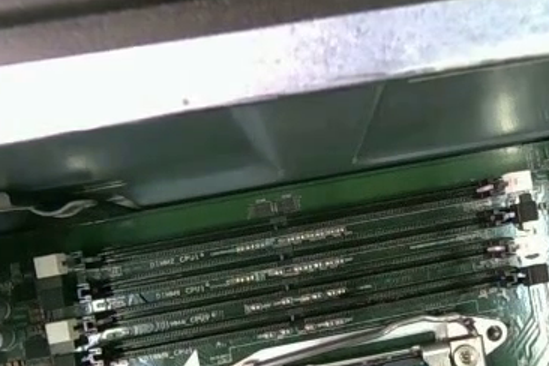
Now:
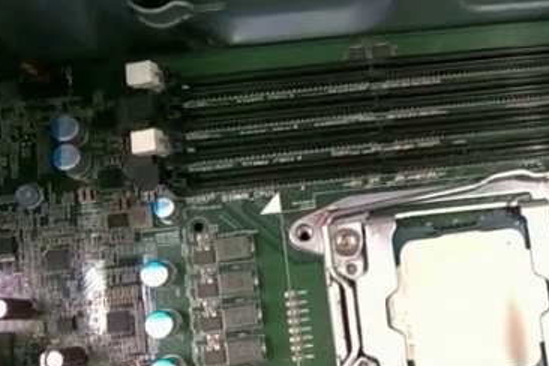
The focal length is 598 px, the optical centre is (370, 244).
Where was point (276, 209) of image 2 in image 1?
[195, 365]
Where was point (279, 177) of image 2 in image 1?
[196, 336]
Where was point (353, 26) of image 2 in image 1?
[256, 181]
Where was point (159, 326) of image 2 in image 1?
out of view
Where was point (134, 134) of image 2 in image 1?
[49, 325]
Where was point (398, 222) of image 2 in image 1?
out of view
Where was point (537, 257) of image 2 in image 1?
out of view
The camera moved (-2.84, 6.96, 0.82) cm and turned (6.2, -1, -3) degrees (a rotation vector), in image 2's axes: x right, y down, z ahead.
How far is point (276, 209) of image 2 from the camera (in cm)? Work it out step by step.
In image 1: (195, 365)
Lens distortion: small
Without the rotation = (195, 365) rotated by (-6.2, 1, 3) degrees = (194, 424)
Shift in y = 424 − 209 = 215 px
Pixels from centre = 424 − 244 = 180 px
Depth = (focal length × move down − pixels from centre × move ahead) / shift = (598 × 6.96 − 180 × 0.82) / 215 = (4162.08 − 147.6) / 215 = 4014.48 / 215 = 18.7 cm
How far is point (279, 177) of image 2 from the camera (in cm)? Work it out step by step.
In image 1: (196, 336)
Lens distortion: small
Without the rotation = (196, 336) rotated by (-6.2, 1, 3) degrees = (197, 394)
Shift in y = 394 − 177 = 217 px
Pixels from centre = 394 − 244 = 150 px
Depth = (focal length × move down − pixels from centre × move ahead) / shift = (598 × 6.96 − 150 × 0.82) / 217 = (4162.08 − 123) / 217 = 4039.08 / 217 = 18.6 cm
